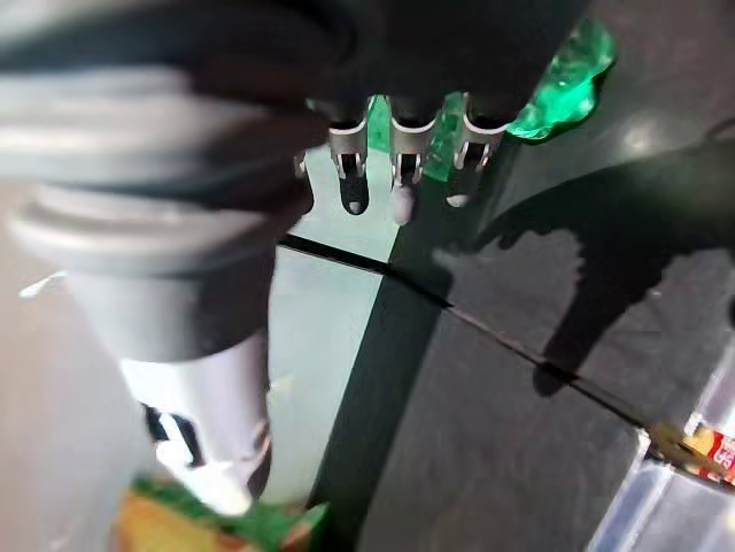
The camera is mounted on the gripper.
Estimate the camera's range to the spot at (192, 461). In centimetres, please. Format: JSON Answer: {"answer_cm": 7.4}
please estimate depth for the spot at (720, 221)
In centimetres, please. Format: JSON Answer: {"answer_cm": 15.6}
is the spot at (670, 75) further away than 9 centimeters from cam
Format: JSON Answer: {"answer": true}
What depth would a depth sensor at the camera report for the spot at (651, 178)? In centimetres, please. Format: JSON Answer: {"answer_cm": 18.4}
